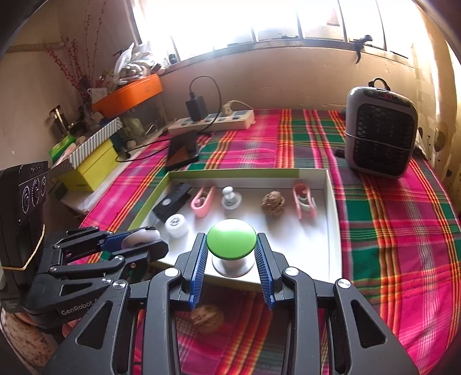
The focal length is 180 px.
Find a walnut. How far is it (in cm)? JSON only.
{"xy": [272, 204], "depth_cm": 19.5}
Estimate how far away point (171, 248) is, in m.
0.21
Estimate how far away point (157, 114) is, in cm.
58.7
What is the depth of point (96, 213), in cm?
31.8
